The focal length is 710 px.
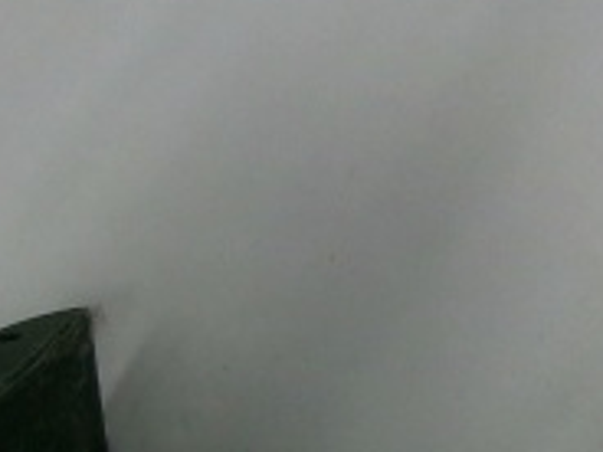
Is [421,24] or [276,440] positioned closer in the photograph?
[276,440]

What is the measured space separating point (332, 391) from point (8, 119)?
0.07m

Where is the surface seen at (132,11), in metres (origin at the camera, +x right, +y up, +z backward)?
(-0.027, 0.035, -0.124)

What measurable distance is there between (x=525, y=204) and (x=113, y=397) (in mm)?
67

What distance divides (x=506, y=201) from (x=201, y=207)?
46 mm

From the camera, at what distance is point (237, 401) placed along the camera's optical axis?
9.9 cm

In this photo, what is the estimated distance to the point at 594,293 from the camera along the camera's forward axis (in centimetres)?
10.0

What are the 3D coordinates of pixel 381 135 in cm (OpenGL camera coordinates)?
(1.3, 1.4, -11.2)

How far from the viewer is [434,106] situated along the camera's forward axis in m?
0.11

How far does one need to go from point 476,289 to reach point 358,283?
0.02 m

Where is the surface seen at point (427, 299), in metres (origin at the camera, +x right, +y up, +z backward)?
(0.018, -0.011, -0.102)

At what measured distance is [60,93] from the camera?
0.391 ft

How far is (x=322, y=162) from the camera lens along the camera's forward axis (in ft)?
0.36

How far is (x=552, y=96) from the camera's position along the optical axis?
11.2 centimetres

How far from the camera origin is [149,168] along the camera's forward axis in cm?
11.3

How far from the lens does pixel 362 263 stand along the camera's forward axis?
0.344ft

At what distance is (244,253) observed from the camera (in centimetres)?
10.7
